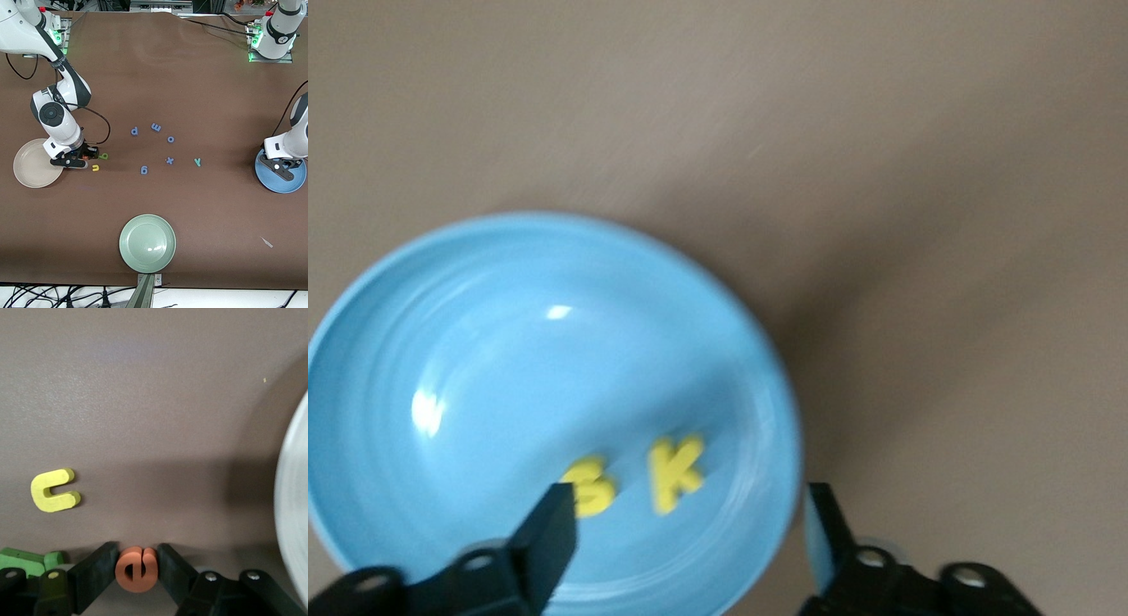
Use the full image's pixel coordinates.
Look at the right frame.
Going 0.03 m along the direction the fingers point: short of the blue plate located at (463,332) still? Yep
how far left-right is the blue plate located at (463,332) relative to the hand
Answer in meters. Left 0.096 m
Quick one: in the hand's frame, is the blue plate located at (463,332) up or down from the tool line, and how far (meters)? Up 0.051 m
